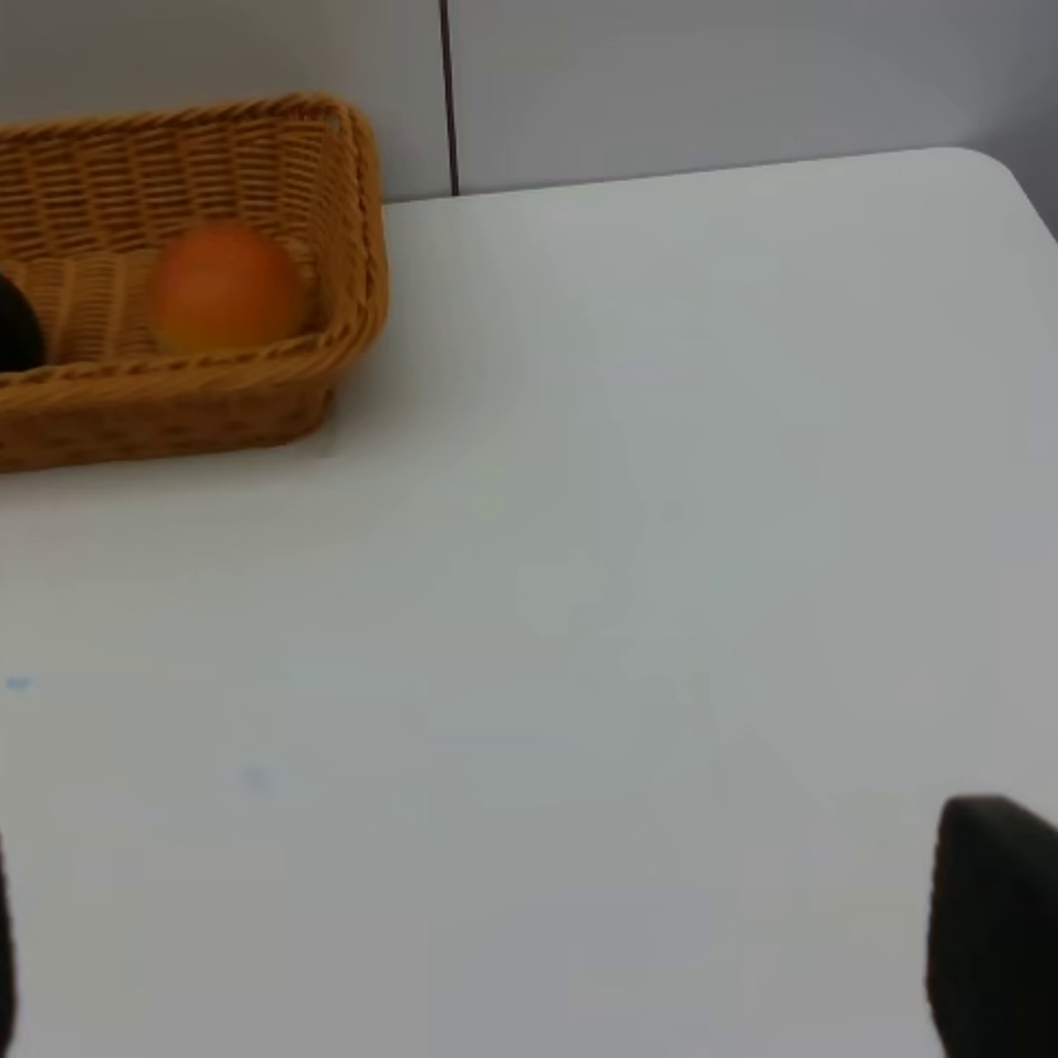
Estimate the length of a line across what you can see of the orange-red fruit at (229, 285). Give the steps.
Actual size ~ 6.2 cm
Edge pixels: (153, 293), (300, 278)
Size in pixels = sqrt((300 - 153)**2 + (293 - 278)**2) = 148 px
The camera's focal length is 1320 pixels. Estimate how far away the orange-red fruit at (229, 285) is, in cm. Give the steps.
Distance = focal length * actual size / size in pixels = 1320 * 6.2 / 148 = 55.3 cm
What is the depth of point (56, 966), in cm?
40.1
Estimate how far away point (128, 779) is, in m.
0.45
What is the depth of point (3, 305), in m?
0.55
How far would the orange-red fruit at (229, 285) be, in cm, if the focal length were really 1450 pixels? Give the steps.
Distance = focal length * actual size / size in pixels = 1450 * 6.2 / 148 = 60.7 cm
